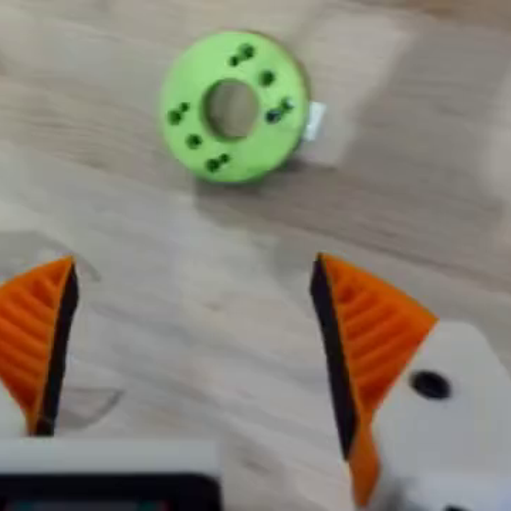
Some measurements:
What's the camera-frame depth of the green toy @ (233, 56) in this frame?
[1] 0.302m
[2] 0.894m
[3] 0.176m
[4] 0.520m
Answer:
[1] 0.302m
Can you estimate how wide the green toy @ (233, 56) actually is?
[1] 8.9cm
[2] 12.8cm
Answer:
[1] 8.9cm
